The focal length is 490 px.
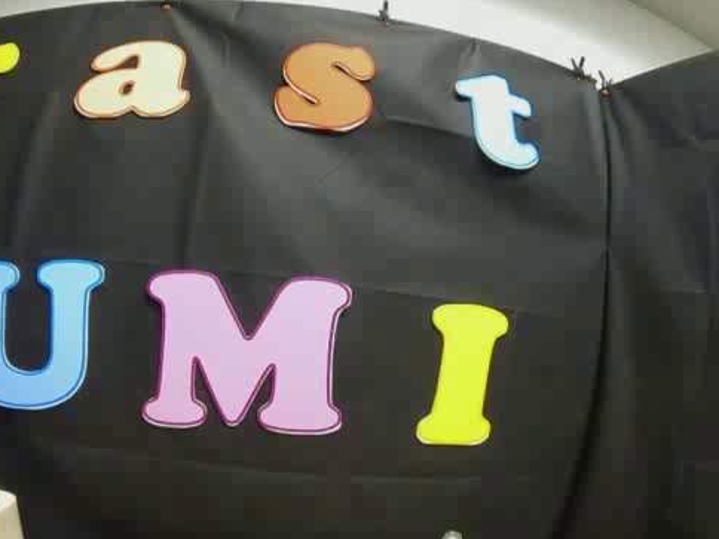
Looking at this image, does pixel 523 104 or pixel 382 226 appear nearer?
pixel 382 226

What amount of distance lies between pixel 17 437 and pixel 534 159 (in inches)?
49.47

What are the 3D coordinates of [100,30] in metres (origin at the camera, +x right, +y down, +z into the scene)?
(-0.544, -0.656, 0.844)

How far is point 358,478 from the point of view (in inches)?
31.53

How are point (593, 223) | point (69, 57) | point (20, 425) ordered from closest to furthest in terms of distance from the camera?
point (20, 425) < point (69, 57) < point (593, 223)

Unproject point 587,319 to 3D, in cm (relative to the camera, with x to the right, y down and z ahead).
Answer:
(51.1, 10.5, 97.4)

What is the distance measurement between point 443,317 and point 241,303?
377 millimetres

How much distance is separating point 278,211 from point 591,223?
70.6 centimetres

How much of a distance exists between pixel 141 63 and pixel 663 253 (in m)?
1.188

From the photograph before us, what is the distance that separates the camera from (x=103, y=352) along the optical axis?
0.748 meters

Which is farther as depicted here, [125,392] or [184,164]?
[184,164]

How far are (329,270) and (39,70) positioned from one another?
81.5 cm

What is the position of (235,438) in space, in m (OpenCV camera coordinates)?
(-0.216, 0.337, 0.770)

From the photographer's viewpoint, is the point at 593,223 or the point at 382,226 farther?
the point at 593,223

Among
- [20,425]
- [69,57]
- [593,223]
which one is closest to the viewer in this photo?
[20,425]

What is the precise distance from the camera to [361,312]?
2.828 feet

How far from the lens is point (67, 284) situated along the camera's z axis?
0.752 metres

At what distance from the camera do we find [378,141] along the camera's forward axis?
933mm

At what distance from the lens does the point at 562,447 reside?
0.910 metres

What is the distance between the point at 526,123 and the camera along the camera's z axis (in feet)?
3.366

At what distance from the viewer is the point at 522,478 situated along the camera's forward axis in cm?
87.5

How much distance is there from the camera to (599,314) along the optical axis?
0.986 metres

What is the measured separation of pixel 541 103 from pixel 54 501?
1454 millimetres
